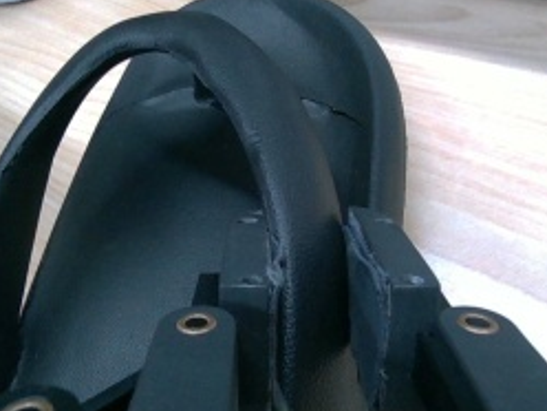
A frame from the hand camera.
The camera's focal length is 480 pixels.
The spot at pixel 510,343 or the spot at pixel 276,78: which one is nearer the camera?
a. the spot at pixel 510,343
b. the spot at pixel 276,78

a

Work out how far the spot at pixel 526,286 is from the camera's viewpoint.
a. 69 mm
b. 102 mm
c. 151 mm

c

What's the range from the camera to the spot at pixel 270,359?
a. 240 mm
b. 136 mm
c. 76 mm

c

Which is the far one, the spot at pixel 395,47 or the spot at pixel 31,127?
a. the spot at pixel 395,47
b. the spot at pixel 31,127

a

How far off is the spot at pixel 140,104 from whoever took this picture?
a. 183 mm
b. 292 mm

a

Distance, the spot at pixel 510,343 to the spot at pixel 270,359?
a. 75 mm
b. 36 mm
c. 52 mm
d. 108 mm

b

